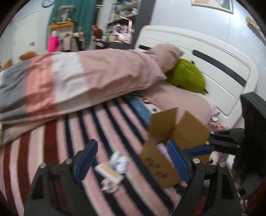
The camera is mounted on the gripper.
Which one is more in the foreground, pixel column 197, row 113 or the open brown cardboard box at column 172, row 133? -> The open brown cardboard box at column 172, row 133 is the nearer one.
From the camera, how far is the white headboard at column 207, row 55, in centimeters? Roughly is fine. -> Around 56 cm.
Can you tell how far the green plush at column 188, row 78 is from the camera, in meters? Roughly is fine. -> Somewhere near 0.60 m.
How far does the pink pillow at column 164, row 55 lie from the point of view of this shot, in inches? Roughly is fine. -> Close to 21 in.
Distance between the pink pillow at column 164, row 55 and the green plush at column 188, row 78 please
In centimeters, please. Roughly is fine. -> Just about 23 cm.
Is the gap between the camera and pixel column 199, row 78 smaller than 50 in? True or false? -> true
